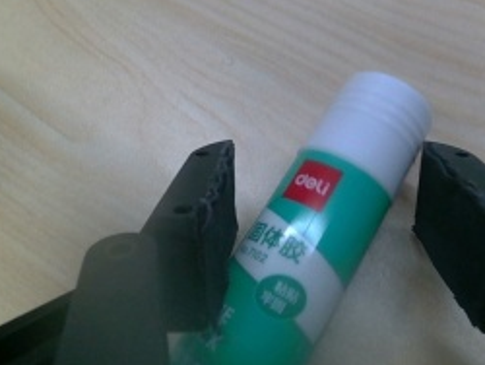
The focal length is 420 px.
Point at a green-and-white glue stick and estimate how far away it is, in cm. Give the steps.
Location: (301, 251)
Opposite edges: (261, 213), (354, 272)
Span in pixels = √((354 - 261)² + (272 - 213)²) = 110 px
True span ≈ 2.1 cm
Distance from the camera = focal length · true span / span in pixels = 420 · 2.1 / 110 = 8.0 cm
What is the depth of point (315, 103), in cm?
13.4
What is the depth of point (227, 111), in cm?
13.3
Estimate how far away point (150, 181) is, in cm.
12.3
